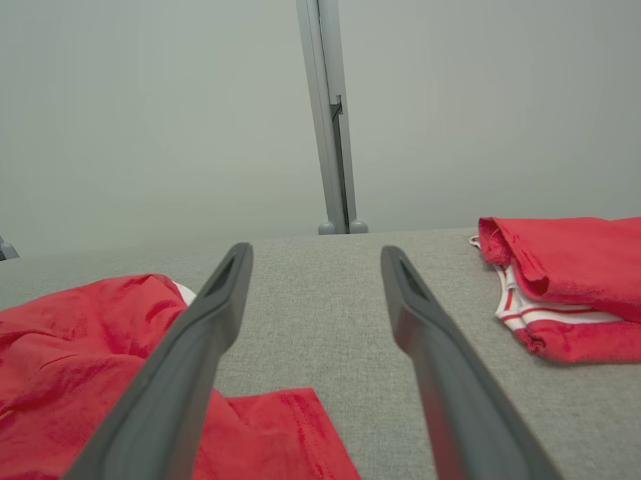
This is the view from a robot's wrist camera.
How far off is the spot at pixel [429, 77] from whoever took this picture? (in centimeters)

About 56 centimeters.

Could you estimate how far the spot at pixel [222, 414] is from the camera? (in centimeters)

About 18 centimeters.

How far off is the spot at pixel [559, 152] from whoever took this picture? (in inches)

About 23 inches.

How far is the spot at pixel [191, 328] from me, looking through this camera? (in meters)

About 0.07 meters.

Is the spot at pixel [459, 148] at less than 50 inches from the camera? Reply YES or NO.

YES.

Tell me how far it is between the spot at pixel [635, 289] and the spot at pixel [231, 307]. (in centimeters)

About 26 centimeters.

